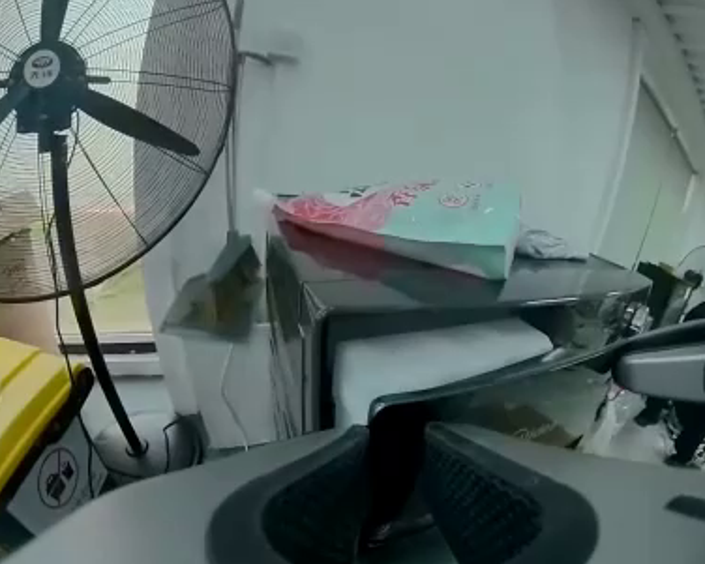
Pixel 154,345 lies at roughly 1124 millimeters from the camera.
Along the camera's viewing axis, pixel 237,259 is 703 millimeters out.
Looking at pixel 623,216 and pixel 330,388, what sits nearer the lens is pixel 330,388.
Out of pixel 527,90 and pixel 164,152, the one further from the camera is pixel 527,90.
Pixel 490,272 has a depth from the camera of 206 millimeters.
